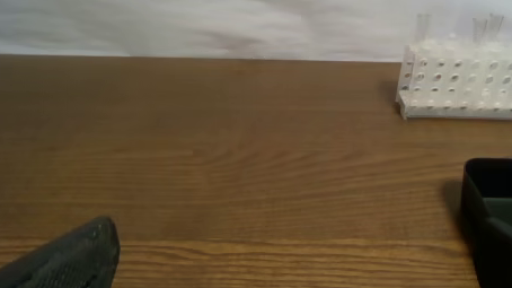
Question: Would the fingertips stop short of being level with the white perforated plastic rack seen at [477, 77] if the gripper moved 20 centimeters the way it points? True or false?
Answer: True.

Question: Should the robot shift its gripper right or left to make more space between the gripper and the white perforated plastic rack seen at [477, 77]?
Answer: Left.

